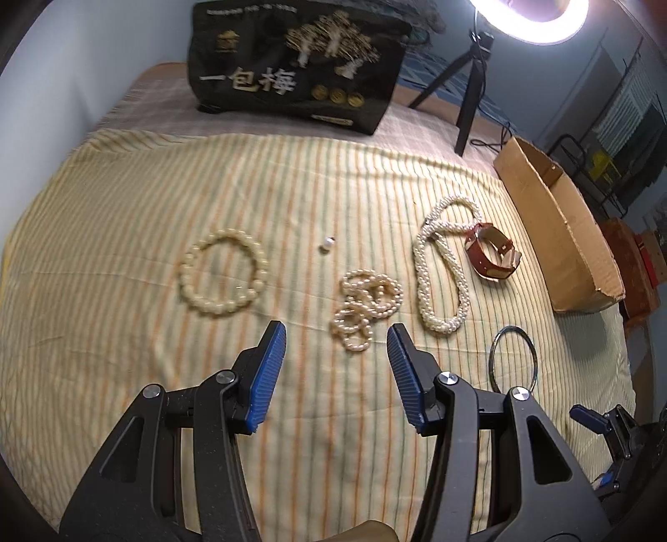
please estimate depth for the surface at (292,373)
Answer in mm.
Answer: ~137 millimetres
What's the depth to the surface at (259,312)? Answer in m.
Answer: ~0.151 metres
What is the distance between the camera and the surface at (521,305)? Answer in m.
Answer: ~0.199 metres
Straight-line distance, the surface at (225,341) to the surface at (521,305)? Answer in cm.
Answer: ~25.3 centimetres
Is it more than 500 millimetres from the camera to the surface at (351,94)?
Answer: no
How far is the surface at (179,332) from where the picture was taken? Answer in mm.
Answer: ~131 millimetres
